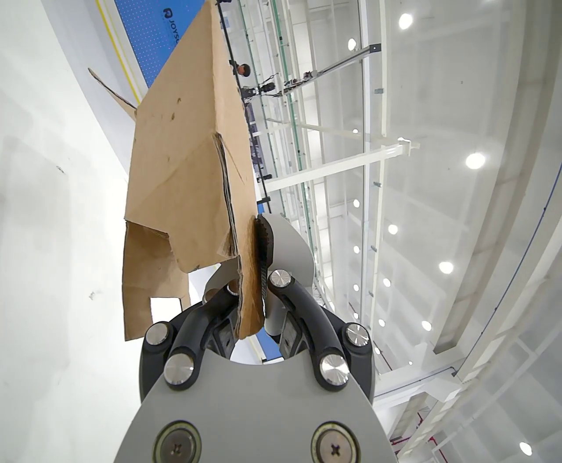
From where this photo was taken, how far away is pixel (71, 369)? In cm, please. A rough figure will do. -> 21 cm or so.
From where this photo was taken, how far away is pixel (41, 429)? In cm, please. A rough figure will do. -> 16 cm or so.
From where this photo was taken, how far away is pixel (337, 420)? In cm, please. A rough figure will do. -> 5 cm or so.
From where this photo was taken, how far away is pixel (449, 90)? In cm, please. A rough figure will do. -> 298 cm or so.
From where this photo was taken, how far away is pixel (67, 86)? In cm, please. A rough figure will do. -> 32 cm or so.
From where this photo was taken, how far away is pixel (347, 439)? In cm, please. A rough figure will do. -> 5 cm or so.
